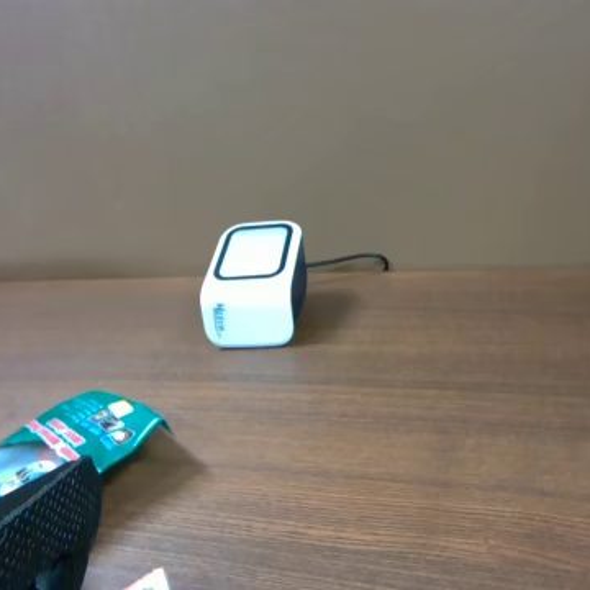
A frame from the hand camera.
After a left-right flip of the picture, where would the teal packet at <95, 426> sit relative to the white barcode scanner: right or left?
right
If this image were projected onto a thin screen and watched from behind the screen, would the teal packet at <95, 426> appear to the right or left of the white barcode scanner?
right
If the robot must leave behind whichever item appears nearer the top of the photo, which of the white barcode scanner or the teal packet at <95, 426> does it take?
the teal packet
